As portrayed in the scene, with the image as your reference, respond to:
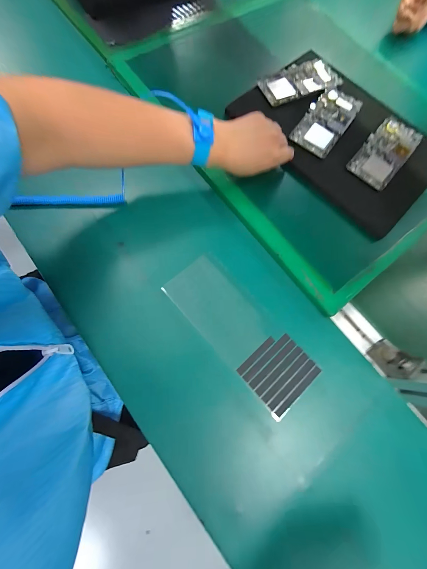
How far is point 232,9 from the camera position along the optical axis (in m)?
0.530

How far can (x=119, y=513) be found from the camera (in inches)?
32.34

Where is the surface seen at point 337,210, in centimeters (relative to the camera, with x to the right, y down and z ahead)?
(20.3, -12.1, 39.4)

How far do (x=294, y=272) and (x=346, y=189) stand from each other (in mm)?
178

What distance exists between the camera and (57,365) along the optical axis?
0.740 feet

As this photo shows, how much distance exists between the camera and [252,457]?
30.6cm

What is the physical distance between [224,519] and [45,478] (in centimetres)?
21.7

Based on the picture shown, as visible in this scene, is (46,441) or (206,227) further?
(206,227)

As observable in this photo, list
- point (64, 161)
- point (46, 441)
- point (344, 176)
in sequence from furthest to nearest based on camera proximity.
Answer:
point (344, 176) → point (64, 161) → point (46, 441)

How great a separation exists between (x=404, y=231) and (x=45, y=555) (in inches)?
21.70

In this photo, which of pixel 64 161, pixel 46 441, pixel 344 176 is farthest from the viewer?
pixel 344 176

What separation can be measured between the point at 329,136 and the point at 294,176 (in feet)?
0.302

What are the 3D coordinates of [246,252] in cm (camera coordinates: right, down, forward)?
(5.1, -4.9, 36.8)

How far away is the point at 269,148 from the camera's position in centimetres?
33.6

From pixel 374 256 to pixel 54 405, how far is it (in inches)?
17.85

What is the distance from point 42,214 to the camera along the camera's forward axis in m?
0.363

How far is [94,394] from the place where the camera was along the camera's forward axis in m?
0.354

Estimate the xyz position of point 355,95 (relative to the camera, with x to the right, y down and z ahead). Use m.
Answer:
(0.260, -0.347, 0.449)

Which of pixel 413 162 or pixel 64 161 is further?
pixel 413 162

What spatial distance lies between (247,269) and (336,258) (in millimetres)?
139

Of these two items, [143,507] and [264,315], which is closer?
[264,315]

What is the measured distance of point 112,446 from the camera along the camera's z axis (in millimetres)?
400

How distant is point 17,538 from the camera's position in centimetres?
15.2
